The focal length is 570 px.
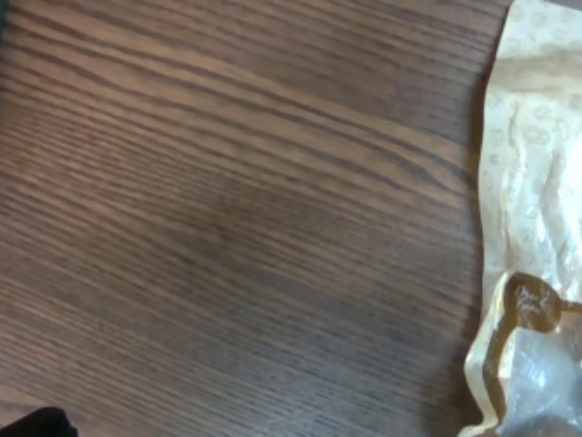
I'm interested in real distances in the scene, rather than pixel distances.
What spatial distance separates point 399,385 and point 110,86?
0.167m

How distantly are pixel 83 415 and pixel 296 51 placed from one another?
0.181 meters

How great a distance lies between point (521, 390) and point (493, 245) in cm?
5.4

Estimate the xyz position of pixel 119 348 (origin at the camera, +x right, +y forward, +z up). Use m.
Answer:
(-0.072, 0.253, -0.056)

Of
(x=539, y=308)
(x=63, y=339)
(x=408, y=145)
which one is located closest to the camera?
(x=539, y=308)

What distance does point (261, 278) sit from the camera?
0.767ft

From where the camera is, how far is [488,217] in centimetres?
20.6

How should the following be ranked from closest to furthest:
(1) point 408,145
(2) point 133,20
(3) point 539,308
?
1. (3) point 539,308
2. (1) point 408,145
3. (2) point 133,20

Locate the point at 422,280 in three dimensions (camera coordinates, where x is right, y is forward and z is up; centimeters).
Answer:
(5.1, 21.7, -2.4)

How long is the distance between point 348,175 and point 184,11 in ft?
0.295

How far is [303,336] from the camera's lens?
0.232 metres

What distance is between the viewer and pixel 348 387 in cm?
22.9

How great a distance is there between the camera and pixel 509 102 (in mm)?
193

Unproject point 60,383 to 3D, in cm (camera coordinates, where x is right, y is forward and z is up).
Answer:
(-9.9, 26.2, -7.3)

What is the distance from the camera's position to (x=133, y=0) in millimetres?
236

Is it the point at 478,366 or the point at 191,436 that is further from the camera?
the point at 191,436

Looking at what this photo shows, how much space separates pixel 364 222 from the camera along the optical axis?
221 mm

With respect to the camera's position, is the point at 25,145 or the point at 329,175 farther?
the point at 25,145

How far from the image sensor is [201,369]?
9.64 inches

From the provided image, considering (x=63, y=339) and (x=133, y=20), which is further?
(x=63, y=339)

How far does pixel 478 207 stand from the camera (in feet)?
0.688

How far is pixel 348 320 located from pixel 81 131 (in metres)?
0.133

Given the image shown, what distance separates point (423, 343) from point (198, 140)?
0.120 m
